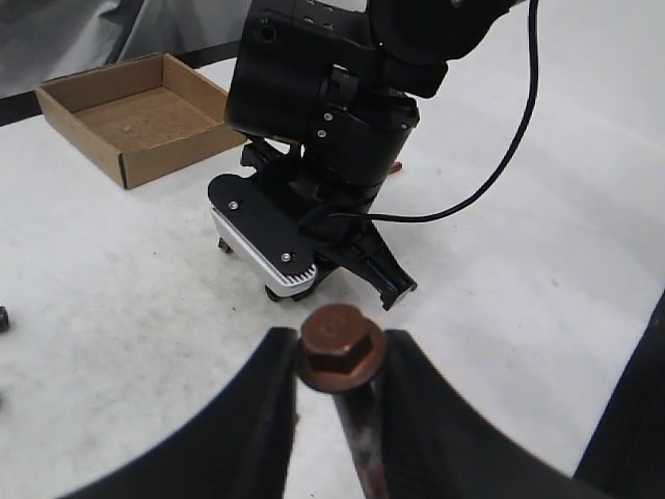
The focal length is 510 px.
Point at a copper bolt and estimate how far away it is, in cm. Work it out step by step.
Location: (343, 345)
Edge pixels: (298, 348), (384, 348)
Size in the image = 384 - 298 = 86 px
Physical size ≈ 1.8 cm
Distance = focal length · physical size / size in the image = 510 · 1.8 / 86 = 10.7 cm
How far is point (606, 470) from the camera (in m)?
0.34
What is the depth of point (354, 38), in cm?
26.1
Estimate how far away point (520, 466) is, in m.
0.07
